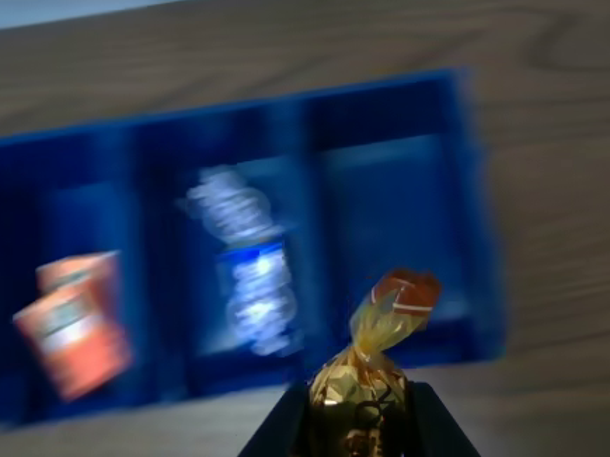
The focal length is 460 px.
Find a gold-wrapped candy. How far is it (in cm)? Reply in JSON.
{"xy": [358, 391], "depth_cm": 8.1}
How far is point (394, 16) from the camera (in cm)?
35.1
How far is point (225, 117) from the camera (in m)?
0.262
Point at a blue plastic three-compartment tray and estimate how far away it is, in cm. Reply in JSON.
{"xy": [358, 154], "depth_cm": 33.2}
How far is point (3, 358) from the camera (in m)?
0.270
